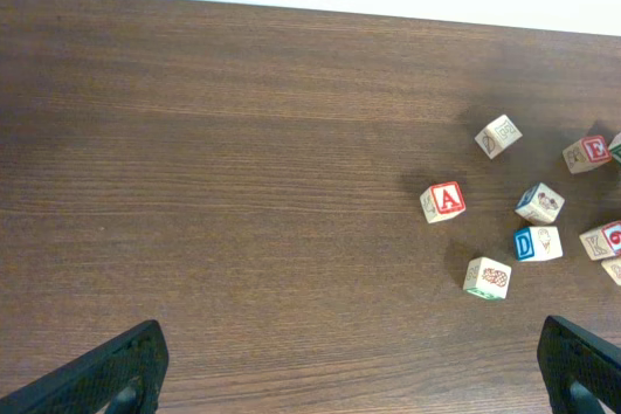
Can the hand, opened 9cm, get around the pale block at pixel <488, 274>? yes
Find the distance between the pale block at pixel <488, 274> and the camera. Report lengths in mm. 353
